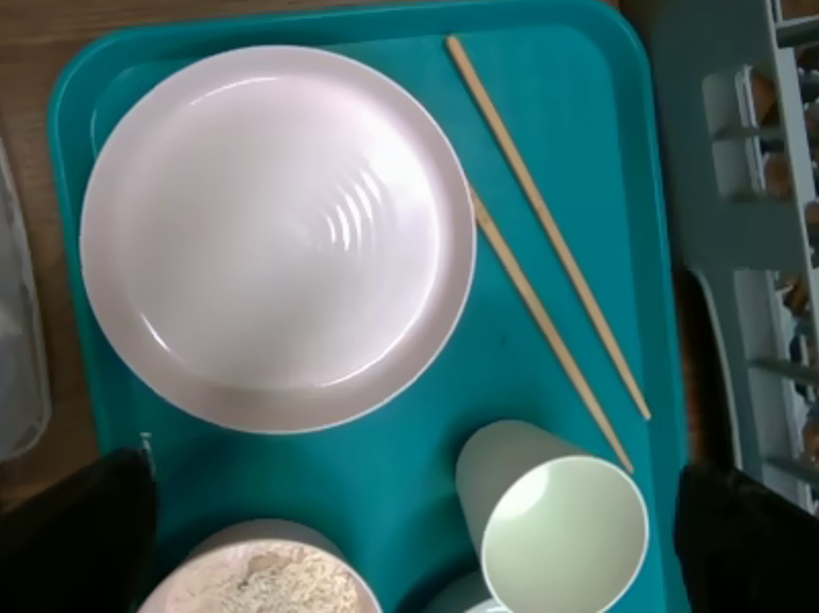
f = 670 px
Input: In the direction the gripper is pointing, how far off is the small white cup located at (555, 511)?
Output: 16.0 cm
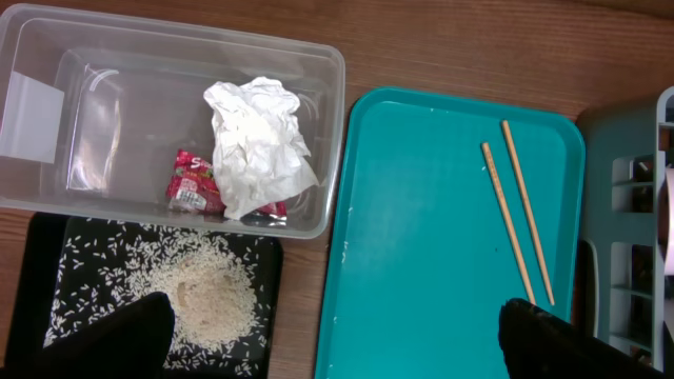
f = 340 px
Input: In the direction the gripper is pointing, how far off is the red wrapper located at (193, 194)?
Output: 26.5 cm
